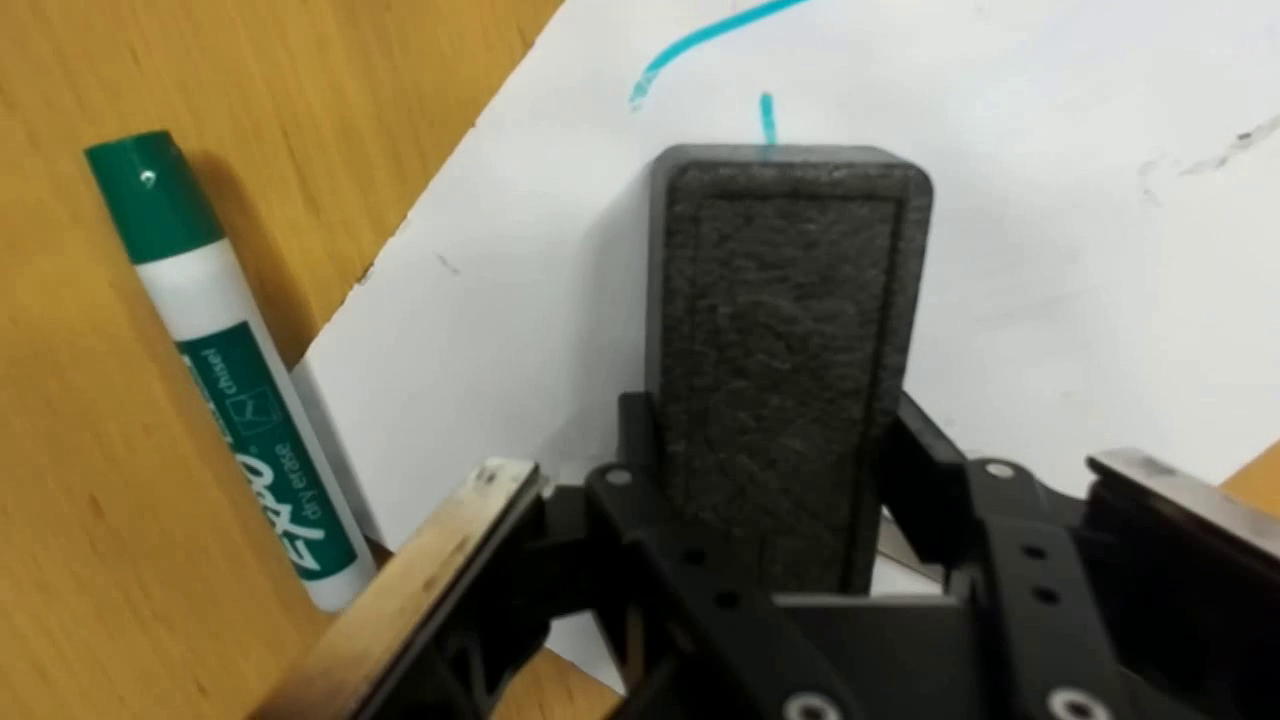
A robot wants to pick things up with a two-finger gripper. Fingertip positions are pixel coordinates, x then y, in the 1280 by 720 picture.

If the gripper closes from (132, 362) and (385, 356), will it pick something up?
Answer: Yes

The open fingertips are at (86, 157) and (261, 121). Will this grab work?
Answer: No

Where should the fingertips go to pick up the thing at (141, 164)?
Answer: [[200, 401], [345, 369]]

